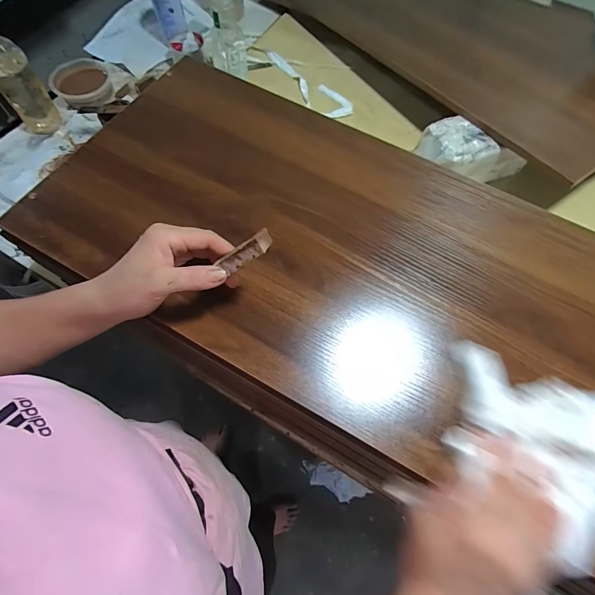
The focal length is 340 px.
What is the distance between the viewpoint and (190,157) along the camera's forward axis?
1.429 ft

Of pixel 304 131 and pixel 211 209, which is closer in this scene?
pixel 211 209

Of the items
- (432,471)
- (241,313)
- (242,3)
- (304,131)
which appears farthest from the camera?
(242,3)

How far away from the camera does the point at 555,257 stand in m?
0.403

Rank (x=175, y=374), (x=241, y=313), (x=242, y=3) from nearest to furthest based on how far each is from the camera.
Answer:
(x=241, y=313)
(x=242, y=3)
(x=175, y=374)

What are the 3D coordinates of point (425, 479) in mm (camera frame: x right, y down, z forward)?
(110, 156, 294)

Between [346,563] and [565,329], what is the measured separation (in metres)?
1.172

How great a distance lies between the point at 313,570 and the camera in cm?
116.6

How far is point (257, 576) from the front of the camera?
467 millimetres

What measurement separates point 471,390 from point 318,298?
17.1 cm

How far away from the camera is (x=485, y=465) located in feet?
0.958

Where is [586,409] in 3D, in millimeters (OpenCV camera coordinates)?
(258, 100, 306)

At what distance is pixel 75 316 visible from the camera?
314 mm

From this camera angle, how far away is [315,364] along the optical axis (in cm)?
33.8

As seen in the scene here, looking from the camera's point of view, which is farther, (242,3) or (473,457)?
(242,3)

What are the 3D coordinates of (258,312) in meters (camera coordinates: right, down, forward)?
(-0.040, 0.015, 0.358)

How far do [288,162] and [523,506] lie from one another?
0.423 meters

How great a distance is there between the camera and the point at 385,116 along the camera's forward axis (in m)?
0.775

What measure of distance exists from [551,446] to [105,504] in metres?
0.362

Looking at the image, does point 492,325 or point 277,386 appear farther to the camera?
point 492,325

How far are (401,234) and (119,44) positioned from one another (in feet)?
3.052

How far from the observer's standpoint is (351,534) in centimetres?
120.8

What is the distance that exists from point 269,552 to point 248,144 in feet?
2.392
